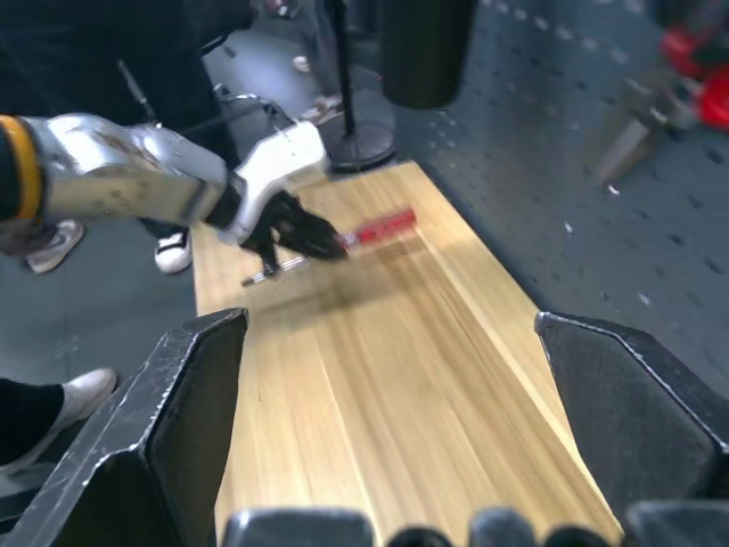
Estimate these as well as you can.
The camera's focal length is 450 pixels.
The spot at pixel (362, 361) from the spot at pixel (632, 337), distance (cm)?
30.2 centimeters
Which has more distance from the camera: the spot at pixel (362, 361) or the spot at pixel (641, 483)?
The spot at pixel (362, 361)
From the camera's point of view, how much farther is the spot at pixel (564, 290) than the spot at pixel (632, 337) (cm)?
28.0 centimeters
